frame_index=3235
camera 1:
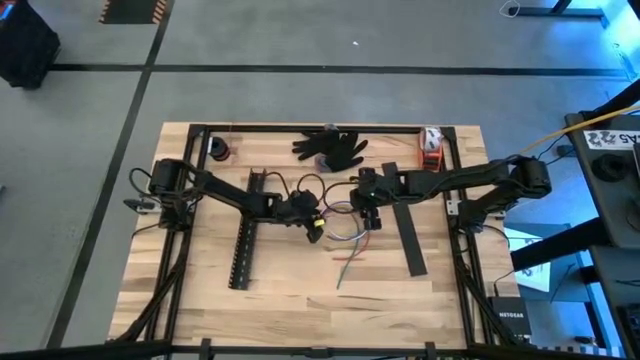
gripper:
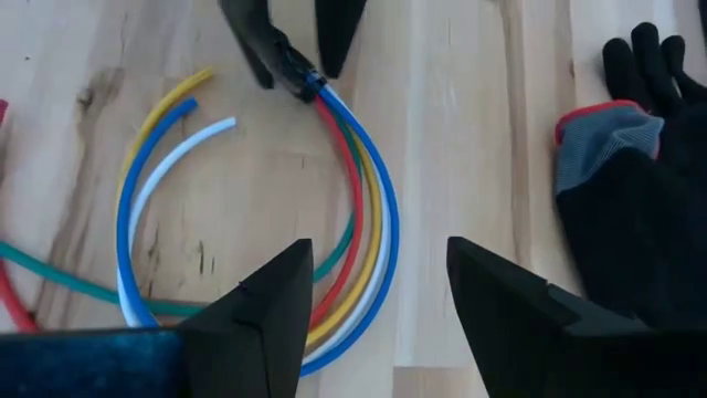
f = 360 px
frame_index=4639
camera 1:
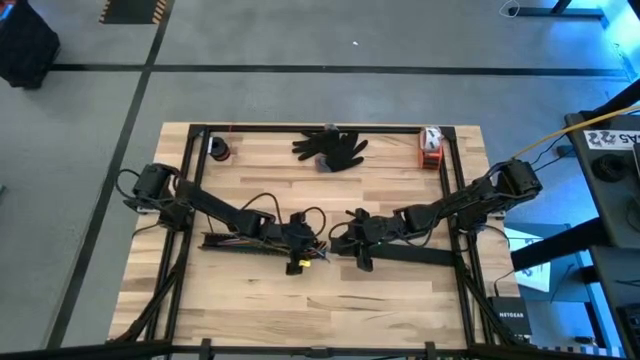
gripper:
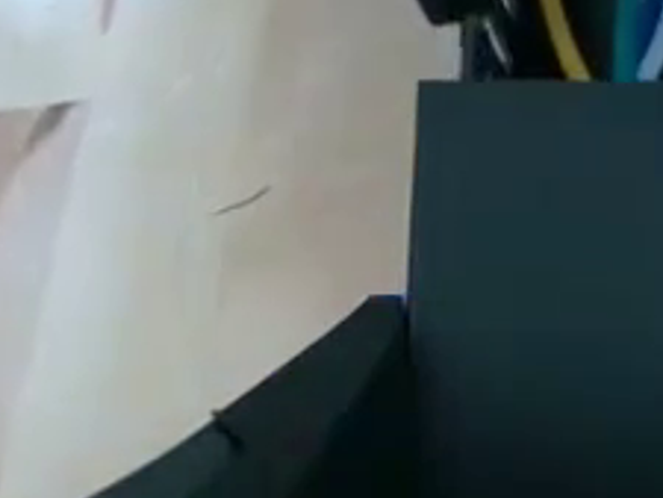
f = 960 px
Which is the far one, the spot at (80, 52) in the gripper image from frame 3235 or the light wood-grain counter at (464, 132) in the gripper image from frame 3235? light wood-grain counter at (464, 132) in the gripper image from frame 3235
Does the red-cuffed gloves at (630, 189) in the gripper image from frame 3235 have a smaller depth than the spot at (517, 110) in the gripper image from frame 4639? no
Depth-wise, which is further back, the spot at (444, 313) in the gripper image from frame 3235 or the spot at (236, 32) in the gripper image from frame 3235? spot at (444, 313) in the gripper image from frame 3235
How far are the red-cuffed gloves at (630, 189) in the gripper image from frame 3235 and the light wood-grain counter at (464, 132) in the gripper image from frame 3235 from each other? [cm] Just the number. 10.1
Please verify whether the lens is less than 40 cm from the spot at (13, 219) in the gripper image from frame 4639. yes
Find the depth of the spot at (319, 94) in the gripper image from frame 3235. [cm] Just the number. 20.4
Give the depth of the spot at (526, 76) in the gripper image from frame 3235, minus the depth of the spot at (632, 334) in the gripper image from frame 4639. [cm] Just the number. 15.6
